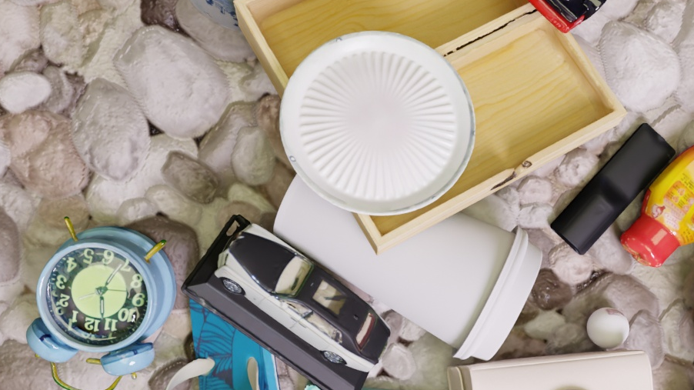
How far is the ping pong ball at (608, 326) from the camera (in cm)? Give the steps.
Edges: (586, 328), (629, 328)
Actual size across the line of sight ≈ 4.3 cm
Size in pixels = 629 − 586 = 43 px
Focal length ≈ 710 px
Distance from the camera = focal length × actual size ÷ size in pixels = 710 × 4.3 ÷ 43 = 71.0 cm
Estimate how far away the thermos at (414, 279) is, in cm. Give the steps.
Edges: (272, 228), (529, 296)
Actual size across the line of sight ≈ 24.1 cm
Size in pixels = √((529 − 272)² + (296 − 228)²) = 266 px
Distance from the camera = focal length × actual size ÷ size in pixels = 710 × 24.1 ÷ 266 = 64.3 cm
